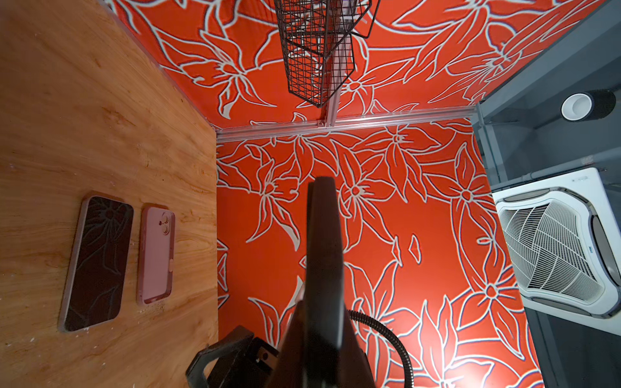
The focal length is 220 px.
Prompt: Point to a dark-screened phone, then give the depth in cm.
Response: <97, 262>, 27.7cm

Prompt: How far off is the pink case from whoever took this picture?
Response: 38.3cm.

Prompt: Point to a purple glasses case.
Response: Purple glasses case not found.

